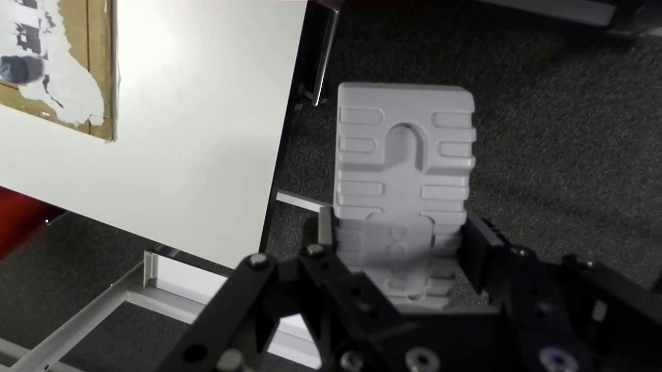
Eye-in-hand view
| the spot at 53,320 depth estimate | 179.7 centimetres |
| the dark carpet at 558,155 depth value | 99.4 centimetres |
| est. distance the white tabletop at 207,129 to the pale grey eraser block at 403,191 | 28.6 centimetres |
| further back: the white tabletop at 207,129 or the pale grey eraser block at 403,191 | the white tabletop |
| estimated depth of the spot at 198,216 | 42.2 centimetres |
| foreground pick, the spot at 98,158 vs the spot at 596,238 | the spot at 98,158 |
